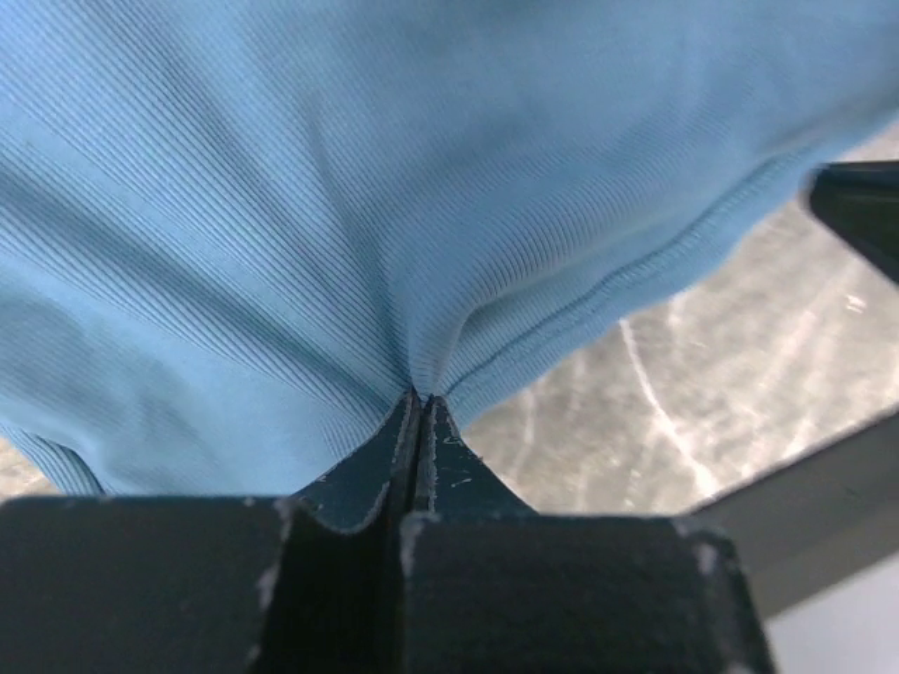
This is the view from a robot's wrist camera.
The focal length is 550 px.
<question>Test item: indicate whether the teal cloth at <283, 214> is located left or right of the gripper.</question>
<answer>Left</answer>
<question>Is the teal cloth at <283, 214> still farther away than 1.7 centimetres along the line the tool tip is pointing?</question>
<answer>Yes</answer>
